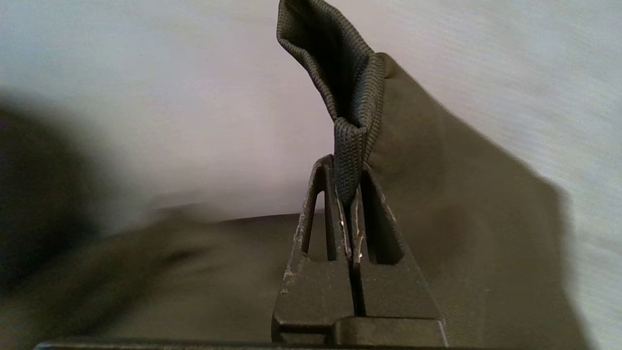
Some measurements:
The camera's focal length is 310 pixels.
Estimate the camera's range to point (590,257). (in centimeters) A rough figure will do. 28 cm.
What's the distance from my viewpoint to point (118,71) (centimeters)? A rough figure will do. 30 cm.
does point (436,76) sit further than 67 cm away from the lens No.
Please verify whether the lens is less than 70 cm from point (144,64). Yes.
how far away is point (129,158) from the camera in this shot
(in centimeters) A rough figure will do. 30 cm.
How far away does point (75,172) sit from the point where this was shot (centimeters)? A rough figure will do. 28 cm.
